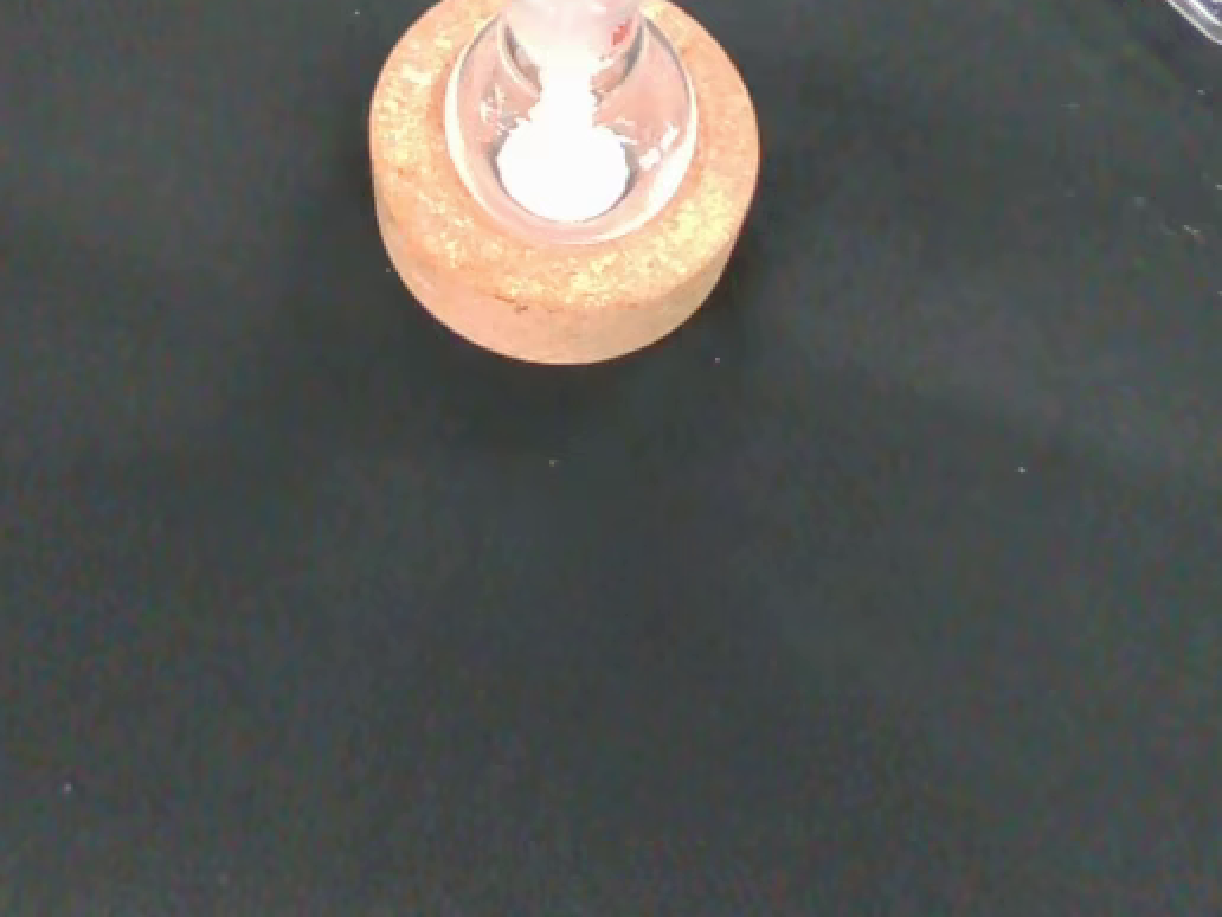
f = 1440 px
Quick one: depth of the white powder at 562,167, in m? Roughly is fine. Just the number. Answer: 0.28
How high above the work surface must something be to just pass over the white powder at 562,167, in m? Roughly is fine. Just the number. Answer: 0.05
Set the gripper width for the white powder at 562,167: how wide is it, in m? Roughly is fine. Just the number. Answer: 0.02
